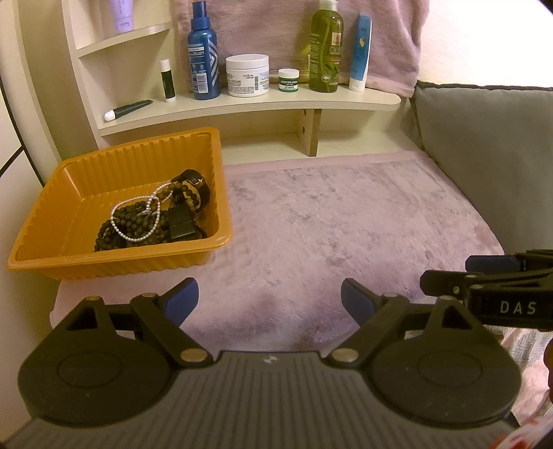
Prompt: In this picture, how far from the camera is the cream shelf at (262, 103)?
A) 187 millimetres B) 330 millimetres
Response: B) 330 millimetres

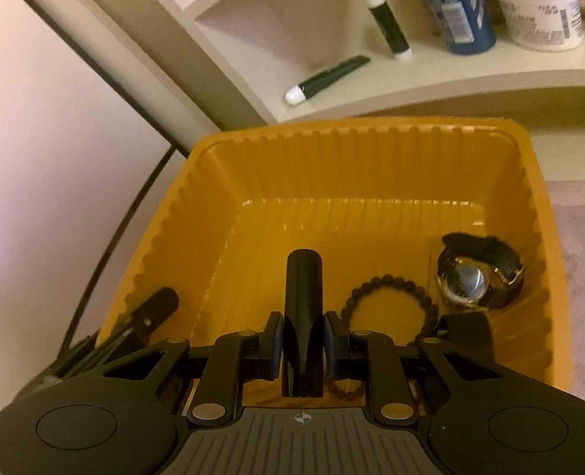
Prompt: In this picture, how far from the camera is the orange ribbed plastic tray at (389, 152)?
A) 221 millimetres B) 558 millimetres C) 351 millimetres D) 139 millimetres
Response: A) 221 millimetres

